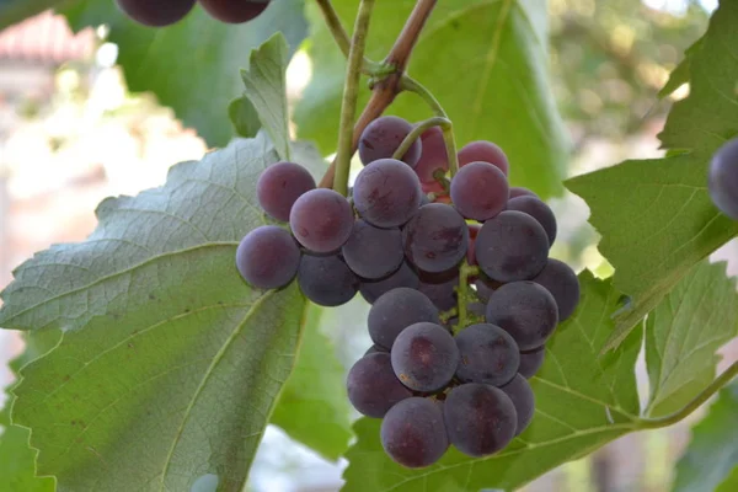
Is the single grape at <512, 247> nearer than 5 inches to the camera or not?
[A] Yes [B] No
B
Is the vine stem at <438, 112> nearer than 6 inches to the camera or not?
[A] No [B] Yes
A
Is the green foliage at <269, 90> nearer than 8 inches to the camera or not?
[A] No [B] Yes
A
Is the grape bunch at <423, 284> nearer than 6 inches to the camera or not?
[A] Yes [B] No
B
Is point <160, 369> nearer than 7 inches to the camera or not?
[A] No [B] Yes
A
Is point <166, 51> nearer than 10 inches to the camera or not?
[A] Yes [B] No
B
